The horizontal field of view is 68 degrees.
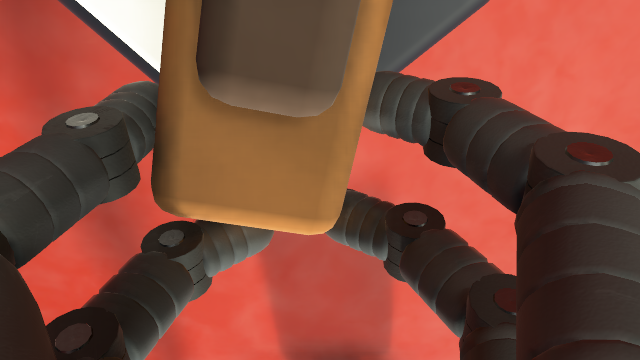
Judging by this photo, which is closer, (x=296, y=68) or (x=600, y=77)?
(x=296, y=68)

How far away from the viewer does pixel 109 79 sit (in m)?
0.328

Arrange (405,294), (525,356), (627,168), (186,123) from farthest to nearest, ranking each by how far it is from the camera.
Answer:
(405,294), (186,123), (627,168), (525,356)

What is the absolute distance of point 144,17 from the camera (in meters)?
0.154

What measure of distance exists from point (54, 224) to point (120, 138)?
22 millimetres

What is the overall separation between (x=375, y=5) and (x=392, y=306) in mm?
413

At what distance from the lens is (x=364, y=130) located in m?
0.358

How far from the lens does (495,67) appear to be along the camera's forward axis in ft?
1.091

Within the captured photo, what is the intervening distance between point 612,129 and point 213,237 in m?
0.353

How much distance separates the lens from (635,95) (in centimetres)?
34.9

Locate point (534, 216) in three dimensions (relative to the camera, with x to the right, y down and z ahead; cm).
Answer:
(3.3, 0.6, 7.2)

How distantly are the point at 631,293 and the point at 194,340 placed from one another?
498 millimetres

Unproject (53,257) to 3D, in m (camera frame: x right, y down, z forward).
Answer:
(-0.238, 0.069, 0.421)

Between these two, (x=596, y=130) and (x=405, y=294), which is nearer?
(x=596, y=130)

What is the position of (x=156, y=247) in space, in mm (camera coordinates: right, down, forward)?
(-42, 17, 121)

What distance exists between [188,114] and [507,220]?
0.368m

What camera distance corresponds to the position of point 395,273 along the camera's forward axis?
5.11 inches

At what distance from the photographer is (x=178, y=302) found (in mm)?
116

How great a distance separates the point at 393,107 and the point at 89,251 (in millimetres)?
387

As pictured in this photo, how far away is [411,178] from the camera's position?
38.5 cm

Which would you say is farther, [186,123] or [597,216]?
[186,123]

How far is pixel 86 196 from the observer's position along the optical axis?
92 mm

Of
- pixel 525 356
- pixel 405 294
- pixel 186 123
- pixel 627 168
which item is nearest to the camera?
pixel 525 356
